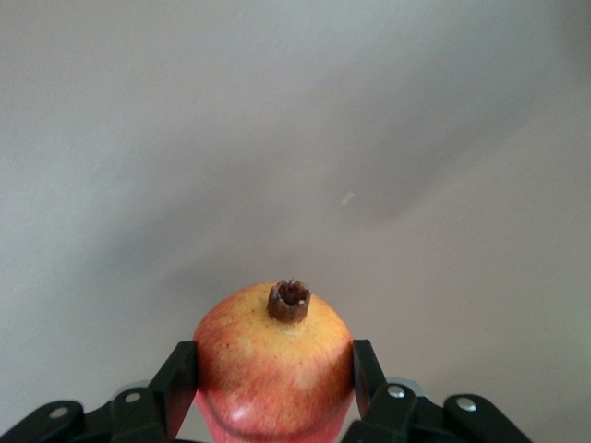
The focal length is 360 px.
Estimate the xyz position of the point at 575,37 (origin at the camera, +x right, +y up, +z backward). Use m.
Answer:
(0.223, 0.149, -0.285)

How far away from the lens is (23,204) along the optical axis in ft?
0.960

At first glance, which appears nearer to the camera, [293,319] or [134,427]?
[134,427]

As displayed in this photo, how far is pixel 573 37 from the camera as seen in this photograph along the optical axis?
28.5 centimetres

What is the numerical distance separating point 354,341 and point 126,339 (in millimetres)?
285

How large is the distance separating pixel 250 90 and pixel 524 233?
0.961 feet

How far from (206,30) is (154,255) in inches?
7.51

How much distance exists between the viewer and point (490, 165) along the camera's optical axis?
1.051 ft

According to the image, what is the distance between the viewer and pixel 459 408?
0.328 ft

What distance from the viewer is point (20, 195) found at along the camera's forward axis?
29.0 cm

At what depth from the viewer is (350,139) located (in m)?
0.300

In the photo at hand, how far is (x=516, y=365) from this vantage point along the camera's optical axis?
16.47 inches

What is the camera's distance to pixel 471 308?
1.246 feet

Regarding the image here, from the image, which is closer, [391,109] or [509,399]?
[391,109]

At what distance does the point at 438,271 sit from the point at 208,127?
25.7 cm

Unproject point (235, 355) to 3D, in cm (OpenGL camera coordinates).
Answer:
(-2.6, -5.5, -14.6)
